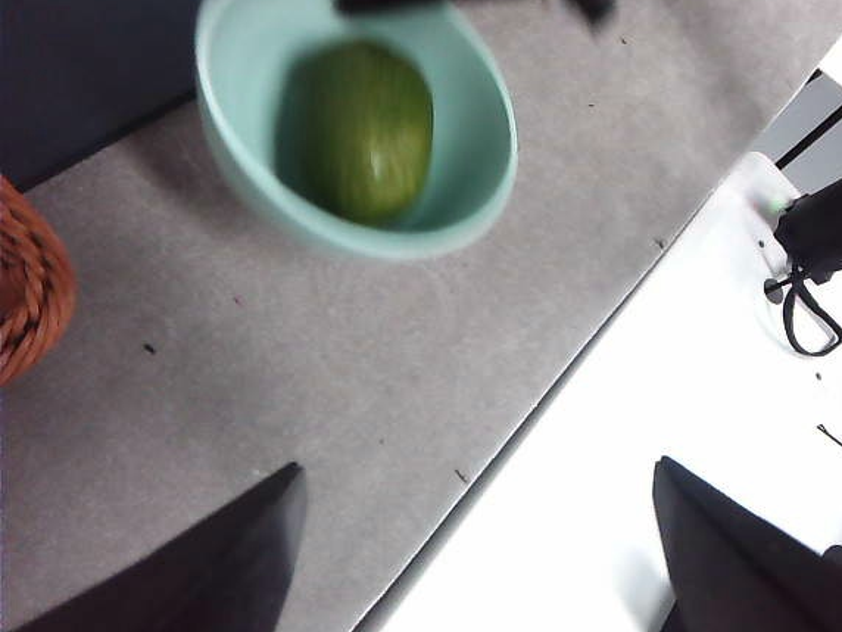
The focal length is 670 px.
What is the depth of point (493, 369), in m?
0.370
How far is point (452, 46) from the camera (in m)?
0.298
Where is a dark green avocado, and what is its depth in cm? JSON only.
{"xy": [361, 131], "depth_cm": 27.2}
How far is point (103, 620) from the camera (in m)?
0.074
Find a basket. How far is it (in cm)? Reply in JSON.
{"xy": [27, 279], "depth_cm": 23.2}
